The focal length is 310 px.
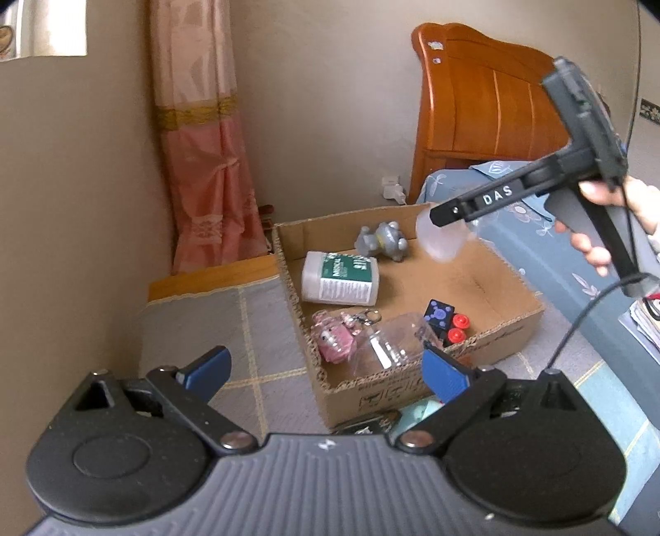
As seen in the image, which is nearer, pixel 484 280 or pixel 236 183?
pixel 484 280

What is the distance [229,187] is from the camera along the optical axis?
797 millimetres

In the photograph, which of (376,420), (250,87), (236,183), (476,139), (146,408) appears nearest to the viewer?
(146,408)

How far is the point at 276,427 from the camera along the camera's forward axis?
0.258m

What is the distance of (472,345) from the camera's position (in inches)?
9.58

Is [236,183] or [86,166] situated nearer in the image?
[86,166]

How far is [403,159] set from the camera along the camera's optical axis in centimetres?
126.4

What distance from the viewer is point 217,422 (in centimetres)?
6.5

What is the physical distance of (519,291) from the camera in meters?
0.306

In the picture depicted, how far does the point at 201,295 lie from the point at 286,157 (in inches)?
34.41

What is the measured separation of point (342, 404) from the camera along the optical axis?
22.7 cm

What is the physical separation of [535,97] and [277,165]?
1288 mm

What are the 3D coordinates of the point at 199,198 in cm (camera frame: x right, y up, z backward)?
(-35.3, 21.7, -78.5)

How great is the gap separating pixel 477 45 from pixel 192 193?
4.092 feet

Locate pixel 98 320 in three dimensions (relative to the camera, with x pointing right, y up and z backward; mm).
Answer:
(-292, -56, -310)

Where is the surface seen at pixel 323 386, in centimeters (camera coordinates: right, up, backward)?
(-0.3, -8.1, -21.4)

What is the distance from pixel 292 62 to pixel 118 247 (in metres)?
0.881

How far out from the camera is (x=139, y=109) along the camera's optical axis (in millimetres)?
521

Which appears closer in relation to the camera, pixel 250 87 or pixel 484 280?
pixel 484 280

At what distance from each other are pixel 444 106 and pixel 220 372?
1.184 m

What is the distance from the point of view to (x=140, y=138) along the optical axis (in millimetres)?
545

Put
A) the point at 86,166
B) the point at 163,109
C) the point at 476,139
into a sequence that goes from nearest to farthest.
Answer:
the point at 86,166, the point at 163,109, the point at 476,139

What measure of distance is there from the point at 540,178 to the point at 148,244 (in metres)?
0.672
